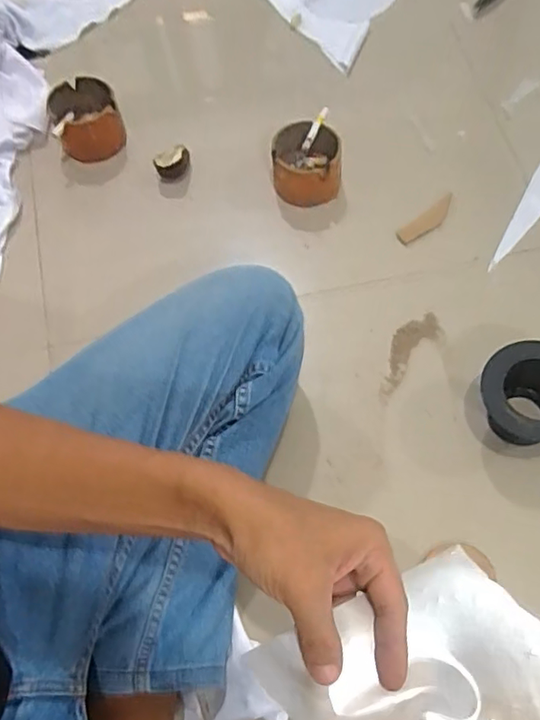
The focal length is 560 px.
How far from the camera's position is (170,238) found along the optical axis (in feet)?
2.57

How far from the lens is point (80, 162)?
2.829 feet

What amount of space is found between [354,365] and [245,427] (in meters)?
0.18

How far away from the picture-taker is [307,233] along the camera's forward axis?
77.5 centimetres

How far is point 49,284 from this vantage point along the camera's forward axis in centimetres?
74.3

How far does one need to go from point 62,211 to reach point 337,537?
2.146ft

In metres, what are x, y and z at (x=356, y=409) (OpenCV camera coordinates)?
(0.092, 0.058, 0.598)

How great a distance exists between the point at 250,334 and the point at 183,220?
0.33 m

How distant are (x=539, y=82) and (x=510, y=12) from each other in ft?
0.52

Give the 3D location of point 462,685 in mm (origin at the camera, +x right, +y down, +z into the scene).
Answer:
(113, 188, 285)

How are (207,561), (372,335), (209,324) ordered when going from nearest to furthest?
(207,561) → (209,324) → (372,335)

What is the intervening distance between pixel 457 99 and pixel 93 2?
1.861ft

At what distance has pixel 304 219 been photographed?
784mm

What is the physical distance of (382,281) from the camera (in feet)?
2.35

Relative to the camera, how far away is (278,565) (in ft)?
0.94

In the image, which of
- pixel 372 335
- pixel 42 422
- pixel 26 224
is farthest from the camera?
pixel 26 224

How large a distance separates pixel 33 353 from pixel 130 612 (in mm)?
360

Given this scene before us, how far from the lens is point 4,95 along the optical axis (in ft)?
2.96

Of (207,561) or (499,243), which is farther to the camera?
(499,243)

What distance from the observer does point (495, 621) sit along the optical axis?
0.30 m

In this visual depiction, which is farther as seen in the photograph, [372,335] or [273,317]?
[372,335]

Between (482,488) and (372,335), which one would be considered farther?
(372,335)

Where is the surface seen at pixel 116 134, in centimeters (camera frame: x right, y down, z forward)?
(-19.2, -26.0, 85.1)
